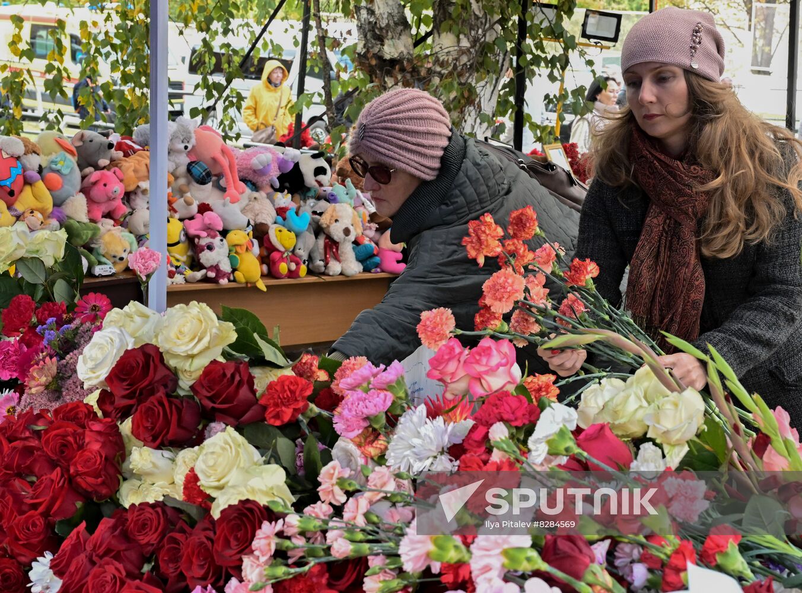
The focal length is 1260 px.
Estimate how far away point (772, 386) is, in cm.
248.5
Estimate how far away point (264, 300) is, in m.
4.921
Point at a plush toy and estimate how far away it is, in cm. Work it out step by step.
Position in the image: (217, 159)
Opposite edges: (197, 127), (239, 200)
Size in the image = √((239 − 197)² + (200 − 127)²) = 84 px
True size ≈ 31.3 cm
Depth = focal length × true size ÷ size in the image = 1260 × 31.3 ÷ 84 = 469.5 cm
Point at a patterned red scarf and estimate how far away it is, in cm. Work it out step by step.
Position in the image: (668, 244)
Opposite edges: (639, 130), (670, 351)
Size in the image = √((670 − 639)² + (351 − 130)²) = 223 px
True size ≈ 43.4 cm
Depth = focal length × true size ÷ size in the image = 1260 × 43.4 ÷ 223 = 245.2 cm
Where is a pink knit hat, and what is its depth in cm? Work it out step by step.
Position in the image: (676, 42)
Opposite edges: (626, 37), (723, 47)
Size in the image = √((723 − 626)² + (47 − 37)²) = 98 px
True size ≈ 18.4 cm
Depth = focal length × true size ÷ size in the image = 1260 × 18.4 ÷ 98 = 236.6 cm
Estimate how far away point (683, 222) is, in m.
2.417
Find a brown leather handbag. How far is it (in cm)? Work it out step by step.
Position in the image: (544, 175)
Opposite edges: (476, 140), (584, 198)
Size in the image = √((584 − 476)² + (198 − 140)²) = 123 px
True size ≈ 33.2 cm
Depth = focal length × true size ÷ size in the image = 1260 × 33.2 ÷ 123 = 340.1 cm
